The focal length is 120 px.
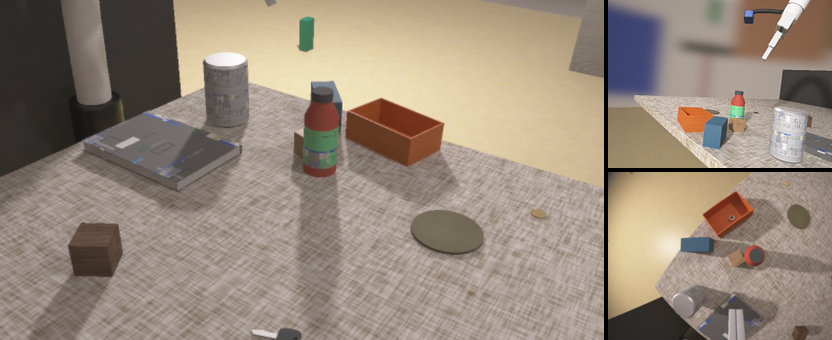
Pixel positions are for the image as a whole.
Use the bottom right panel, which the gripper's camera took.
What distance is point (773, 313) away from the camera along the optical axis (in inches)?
13.07

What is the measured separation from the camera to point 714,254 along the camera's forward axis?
37.6 cm

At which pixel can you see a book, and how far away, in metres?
[720, 318], 0.352 metres

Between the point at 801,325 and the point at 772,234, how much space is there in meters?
0.365

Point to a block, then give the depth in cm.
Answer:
(697, 245), 33.2 cm

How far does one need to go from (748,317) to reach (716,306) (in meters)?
0.115

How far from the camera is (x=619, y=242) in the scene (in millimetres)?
1661

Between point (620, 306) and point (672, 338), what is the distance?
242.9 cm

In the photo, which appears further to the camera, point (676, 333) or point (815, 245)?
point (676, 333)

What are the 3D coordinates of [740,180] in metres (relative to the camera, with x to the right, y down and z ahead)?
(0.234, -0.946, 1.213)

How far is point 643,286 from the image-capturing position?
1.485 meters

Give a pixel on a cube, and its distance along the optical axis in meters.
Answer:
[736,258], 0.324 meters

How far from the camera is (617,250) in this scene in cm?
167.3

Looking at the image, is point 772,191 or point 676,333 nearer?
point 772,191

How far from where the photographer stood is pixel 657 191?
1.477m

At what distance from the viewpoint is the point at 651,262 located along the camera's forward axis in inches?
56.92

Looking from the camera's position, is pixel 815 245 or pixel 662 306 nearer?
pixel 815 245

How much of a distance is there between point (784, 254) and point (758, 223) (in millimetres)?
129

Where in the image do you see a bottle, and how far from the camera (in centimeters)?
(754, 255), 22.8 centimeters

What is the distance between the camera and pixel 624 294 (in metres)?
1.624

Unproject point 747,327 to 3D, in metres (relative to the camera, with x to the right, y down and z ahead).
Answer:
(0.089, 0.242, 0.333)

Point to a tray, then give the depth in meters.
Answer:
[726, 210], 0.368 meters

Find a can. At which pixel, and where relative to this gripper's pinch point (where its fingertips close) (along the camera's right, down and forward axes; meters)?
(689,301), offset (-0.095, 0.049, 0.153)
